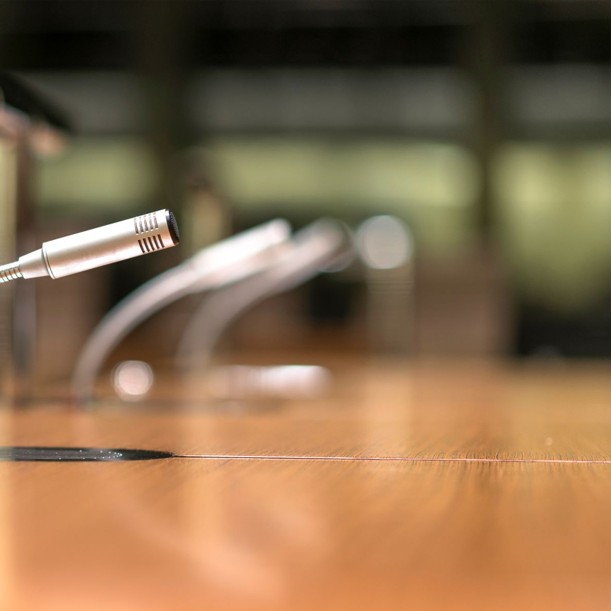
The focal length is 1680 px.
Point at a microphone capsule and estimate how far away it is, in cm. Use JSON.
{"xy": [103, 246], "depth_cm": 80.9}
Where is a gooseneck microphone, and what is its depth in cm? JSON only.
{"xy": [26, 266], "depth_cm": 83.3}
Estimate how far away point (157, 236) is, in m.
0.797
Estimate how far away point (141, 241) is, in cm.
79.8
